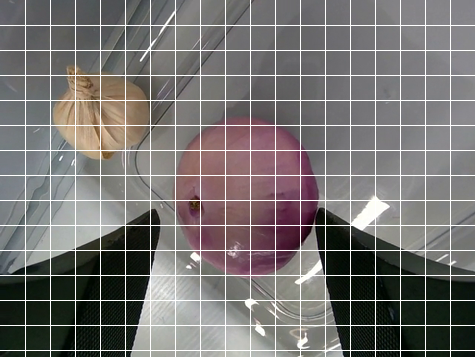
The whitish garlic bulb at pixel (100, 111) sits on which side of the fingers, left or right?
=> left
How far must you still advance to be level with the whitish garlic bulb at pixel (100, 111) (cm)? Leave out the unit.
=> 3.3
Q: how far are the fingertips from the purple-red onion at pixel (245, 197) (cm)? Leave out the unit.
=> 3.5
